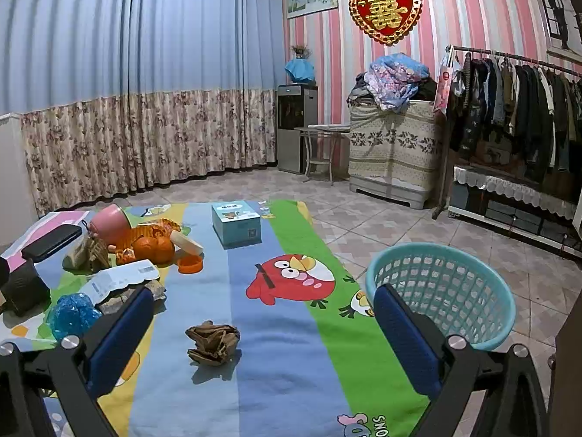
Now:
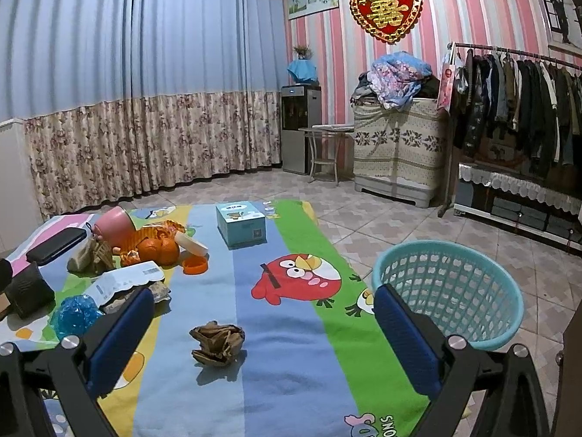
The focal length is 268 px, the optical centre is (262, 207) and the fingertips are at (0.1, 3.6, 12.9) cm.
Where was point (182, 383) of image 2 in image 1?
[178, 383]
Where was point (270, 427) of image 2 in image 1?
[265, 426]
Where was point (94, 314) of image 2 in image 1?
[90, 312]
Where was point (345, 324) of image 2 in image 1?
[338, 325]
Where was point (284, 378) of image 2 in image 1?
[279, 378]
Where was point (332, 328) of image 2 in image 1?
[326, 329]
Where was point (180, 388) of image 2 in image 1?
[176, 387]
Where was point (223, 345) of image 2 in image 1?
[218, 345]
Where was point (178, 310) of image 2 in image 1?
[173, 310]
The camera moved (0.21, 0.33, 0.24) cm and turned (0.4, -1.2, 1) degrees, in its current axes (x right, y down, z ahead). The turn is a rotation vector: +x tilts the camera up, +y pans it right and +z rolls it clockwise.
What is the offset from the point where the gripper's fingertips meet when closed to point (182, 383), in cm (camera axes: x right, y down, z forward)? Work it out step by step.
In image 1: (178, 383)
Lens distortion: too large to triangulate
Estimated depth ≈ 19.8 cm
Right of the camera ≈ -7.3 cm
Down from the camera ≈ 16.1 cm
Offset = (right, down, depth) - fingertips = (-7.3, 16.1, 19.8) - (0.1, 3.6, 12.9) = (-7.4, 12.5, 6.9) cm
Between the fingers? no
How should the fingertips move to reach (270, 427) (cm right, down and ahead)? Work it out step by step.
In image 1: (265, 426)
Lens distortion: too large to triangulate
Estimated depth ≈ 15.8 cm
Right of the camera ≈ 0.6 cm
Down from the camera ≈ 17.3 cm
Offset = (right, down, depth) - fingertips = (0.6, 17.3, 15.8) - (0.1, 3.6, 12.9) = (0.5, 13.7, 2.9) cm
Between the fingers? no
